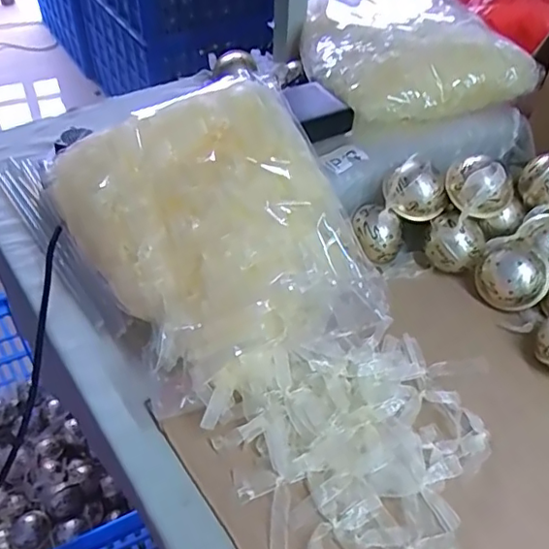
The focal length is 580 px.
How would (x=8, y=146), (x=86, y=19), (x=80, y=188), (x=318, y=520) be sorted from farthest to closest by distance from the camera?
(x=86, y=19) → (x=8, y=146) → (x=80, y=188) → (x=318, y=520)

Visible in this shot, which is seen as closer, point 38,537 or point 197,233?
point 197,233

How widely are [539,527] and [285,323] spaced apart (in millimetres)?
218

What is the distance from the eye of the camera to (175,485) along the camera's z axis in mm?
395

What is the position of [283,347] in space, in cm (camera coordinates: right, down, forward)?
(0.7, 5.5, 43.3)

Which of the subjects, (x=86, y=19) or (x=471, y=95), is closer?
(x=471, y=95)

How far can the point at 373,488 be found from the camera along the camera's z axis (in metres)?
0.386

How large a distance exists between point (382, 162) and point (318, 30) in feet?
0.748

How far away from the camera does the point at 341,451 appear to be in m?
0.401

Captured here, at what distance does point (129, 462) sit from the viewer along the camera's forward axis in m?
0.408

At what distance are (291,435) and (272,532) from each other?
0.067 meters

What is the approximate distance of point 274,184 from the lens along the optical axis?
1.435ft

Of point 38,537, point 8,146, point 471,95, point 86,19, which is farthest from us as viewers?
point 86,19

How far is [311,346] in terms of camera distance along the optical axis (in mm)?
439

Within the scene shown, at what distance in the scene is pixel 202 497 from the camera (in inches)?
15.54

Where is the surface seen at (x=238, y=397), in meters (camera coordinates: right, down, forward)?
(-0.027, 0.090, 0.421)

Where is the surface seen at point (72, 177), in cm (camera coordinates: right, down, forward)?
(-15.8, -7.6, 44.9)

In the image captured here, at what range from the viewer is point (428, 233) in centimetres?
55.0

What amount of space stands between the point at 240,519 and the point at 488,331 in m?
0.268

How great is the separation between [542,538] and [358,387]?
155mm

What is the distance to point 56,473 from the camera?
99.7 cm

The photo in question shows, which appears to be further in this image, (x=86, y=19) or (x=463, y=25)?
(x=86, y=19)
